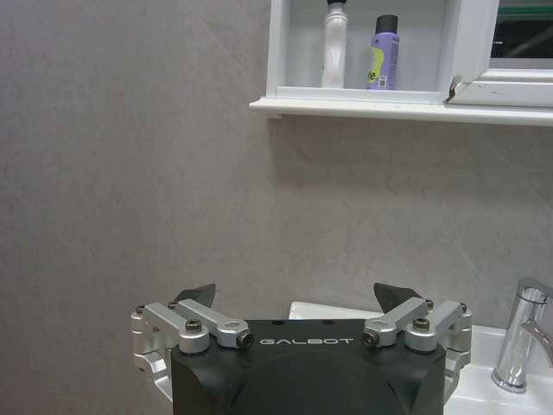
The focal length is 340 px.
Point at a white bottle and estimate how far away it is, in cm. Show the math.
Pixel: (336, 44)
Edge pixels: (323, 44), (345, 45)
Apparent span = √((345 − 323)² + (45 − 44)²) = 22 px
True span ≈ 3.7 cm
Depth = focal length × true span ÷ apparent span = 340 × 3.7 ÷ 22 = 57.2 cm
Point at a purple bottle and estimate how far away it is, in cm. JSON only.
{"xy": [380, 52], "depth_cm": 53.9}
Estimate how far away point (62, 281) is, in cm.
78.7
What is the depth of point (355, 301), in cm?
67.4
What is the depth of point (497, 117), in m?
0.476
